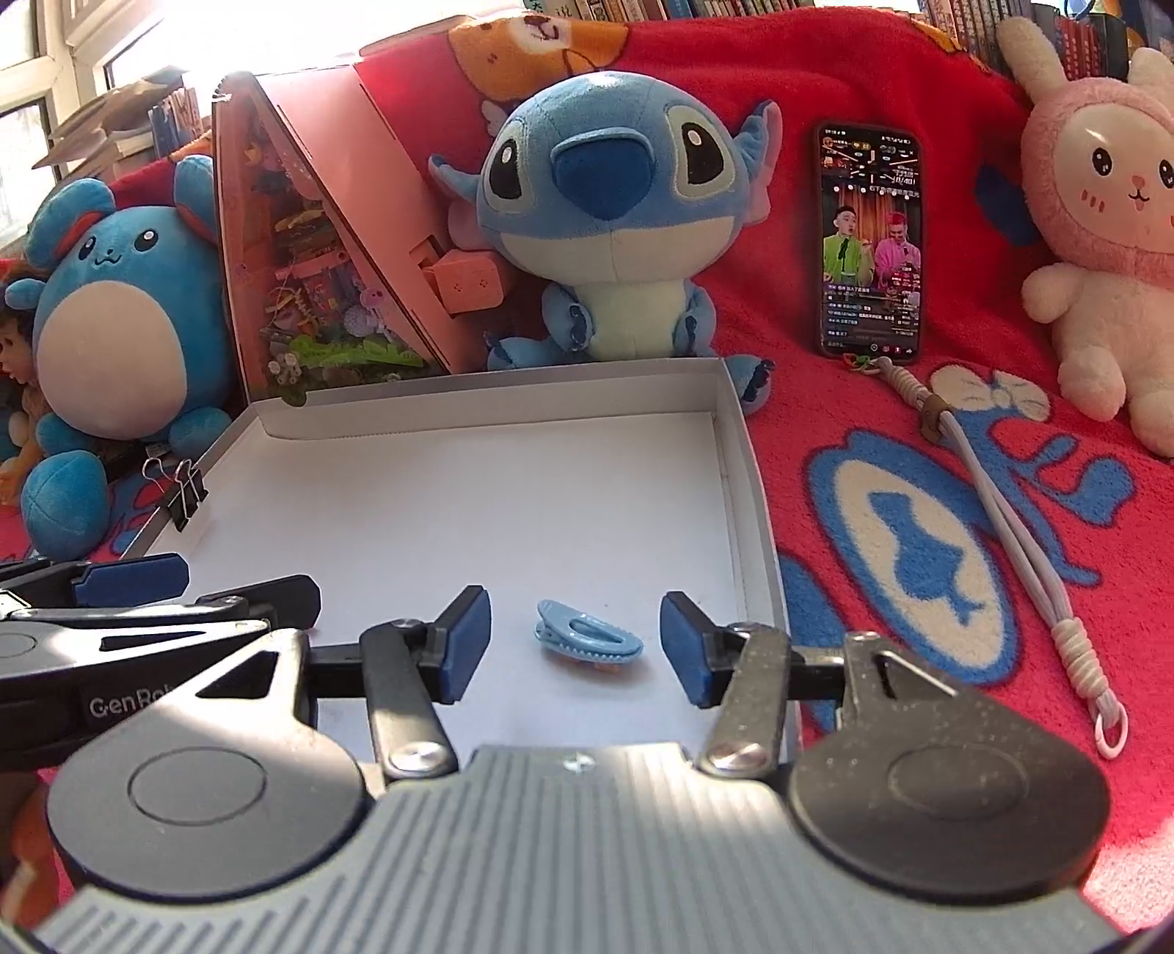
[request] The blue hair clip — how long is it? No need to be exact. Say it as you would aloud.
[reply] thirty-five millimetres
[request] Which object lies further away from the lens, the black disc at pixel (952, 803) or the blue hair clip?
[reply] the blue hair clip
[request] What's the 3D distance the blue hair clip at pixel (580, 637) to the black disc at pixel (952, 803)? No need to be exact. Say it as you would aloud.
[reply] one hundred forty-seven millimetres
